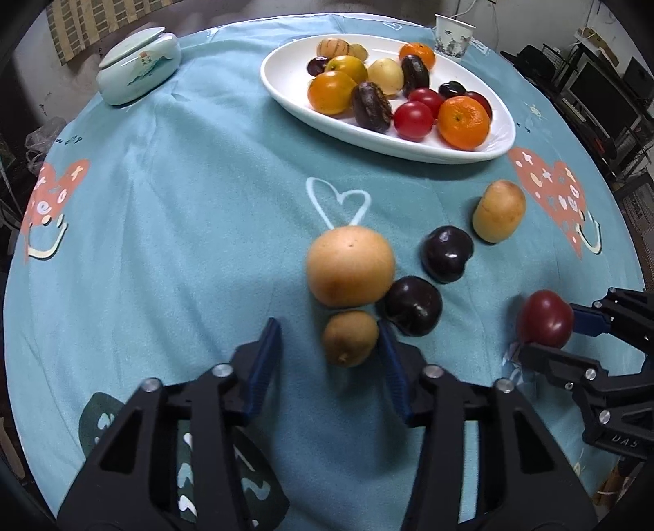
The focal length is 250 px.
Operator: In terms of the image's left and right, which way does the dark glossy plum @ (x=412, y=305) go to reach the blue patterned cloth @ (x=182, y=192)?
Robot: left
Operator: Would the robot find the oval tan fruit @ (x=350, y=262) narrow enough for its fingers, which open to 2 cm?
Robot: no
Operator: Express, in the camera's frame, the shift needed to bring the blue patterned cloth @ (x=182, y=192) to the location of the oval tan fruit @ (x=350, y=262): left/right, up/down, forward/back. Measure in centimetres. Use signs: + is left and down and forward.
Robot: (-11.3, 4.9, -4.2)
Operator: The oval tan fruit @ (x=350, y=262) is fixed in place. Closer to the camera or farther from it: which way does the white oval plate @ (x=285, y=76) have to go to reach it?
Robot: closer
